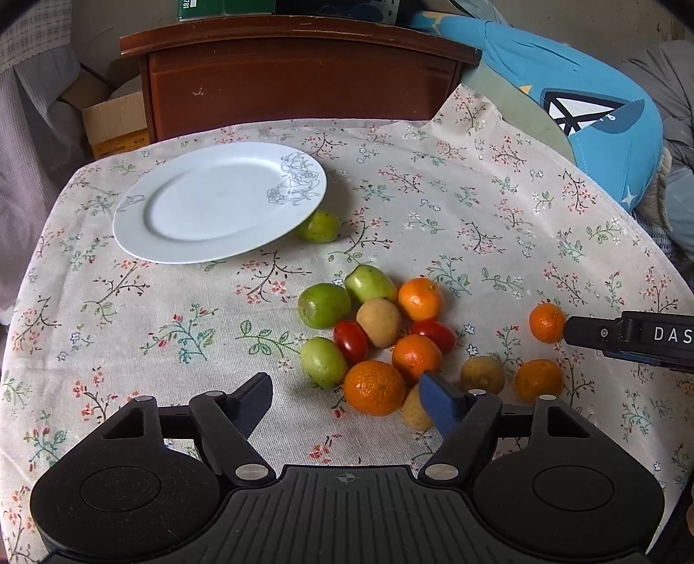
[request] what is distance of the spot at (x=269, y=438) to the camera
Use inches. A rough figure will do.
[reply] I'd estimate 6in.
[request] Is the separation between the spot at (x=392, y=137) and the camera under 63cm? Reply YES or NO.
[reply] YES
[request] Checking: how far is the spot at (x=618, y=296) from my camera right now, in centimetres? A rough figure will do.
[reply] Looks like 28cm.
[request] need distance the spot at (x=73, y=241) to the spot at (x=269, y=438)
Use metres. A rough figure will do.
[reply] My estimate is 0.27m.
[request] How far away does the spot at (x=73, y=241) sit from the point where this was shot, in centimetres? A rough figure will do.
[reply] 23cm.
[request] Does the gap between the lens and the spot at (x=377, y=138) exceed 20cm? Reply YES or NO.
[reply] YES
